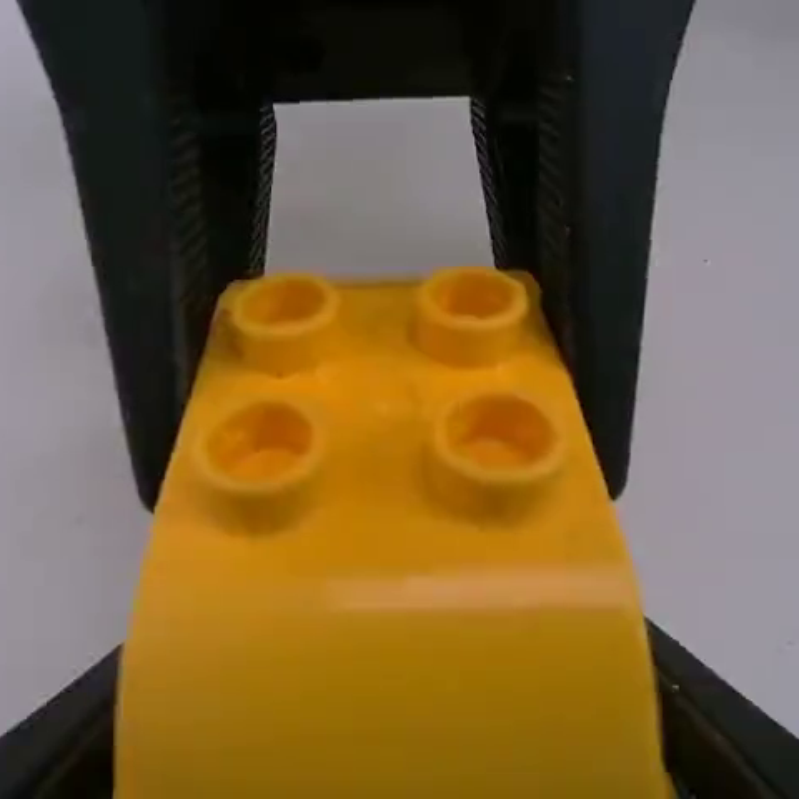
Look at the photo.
Is the fingertip distance to the studded yellow block near <383, 668> shorter than 2.6 inches? Return a boolean. Answer: True
